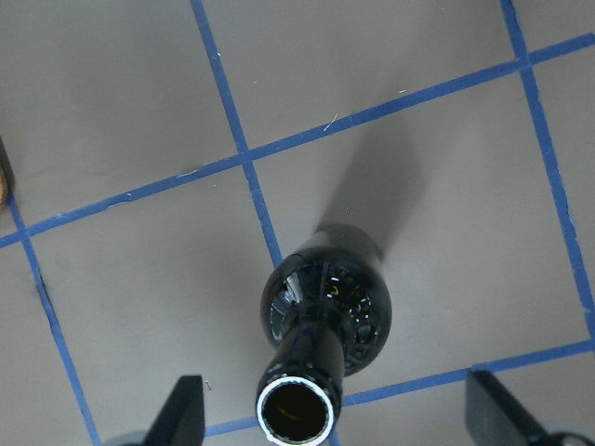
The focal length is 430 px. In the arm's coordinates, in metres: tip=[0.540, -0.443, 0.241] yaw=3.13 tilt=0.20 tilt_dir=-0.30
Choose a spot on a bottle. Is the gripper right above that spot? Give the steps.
Bottle: pixel (324, 321)
Where the gripper would land: (333, 376)
Gap right in the picture ≈ -0.010 m
Gap up in the picture ≈ 0.009 m
Picture right, in the arm's axes = (cos(yaw), sin(yaw)) = (cos(3.13), sin(3.13)) = (-1.000, 0.012)
Picture up, in the arm's axes = (-sin(yaw), cos(yaw)) = (-0.012, -1.000)
Move = gap right * picture right + gap up * picture up = -0.010 * (-1.000, 0.012) + 0.009 * (-0.012, -1.000) = (0.010, -0.009) m
Target = tip + move = (0.540, -0.443) + (0.010, -0.009) = (0.550, -0.452) m
Length of the move = sqrt(0.010^2 + (-0.009)^2) = 0.013 m
Lined up (within 0.02 m)? 0.013 < 0.02, so yes
